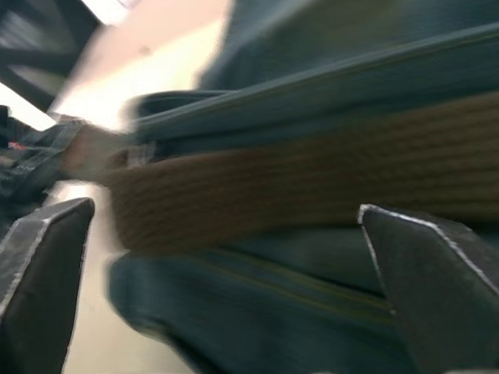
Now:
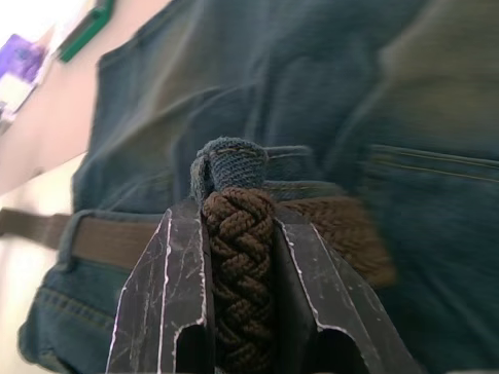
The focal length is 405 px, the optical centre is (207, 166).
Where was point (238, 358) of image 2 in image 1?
moved
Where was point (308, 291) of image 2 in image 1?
on the gripper
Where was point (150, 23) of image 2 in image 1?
out of view
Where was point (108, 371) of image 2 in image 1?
on the gripper
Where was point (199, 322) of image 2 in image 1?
on the gripper
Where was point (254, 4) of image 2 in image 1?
out of view
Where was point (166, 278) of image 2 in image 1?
on the gripper
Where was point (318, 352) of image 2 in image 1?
on the gripper
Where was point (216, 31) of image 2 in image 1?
out of view
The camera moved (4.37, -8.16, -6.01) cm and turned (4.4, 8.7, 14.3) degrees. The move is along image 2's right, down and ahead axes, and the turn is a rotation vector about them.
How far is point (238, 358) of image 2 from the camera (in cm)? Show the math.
Match in image 1: it moved, so can't triangulate
Estimated depth ~ 7.0 cm
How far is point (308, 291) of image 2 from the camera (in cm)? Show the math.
Match in image 1: it moves with the camera, so can't triangulate
Estimated depth ~ 6.3 cm
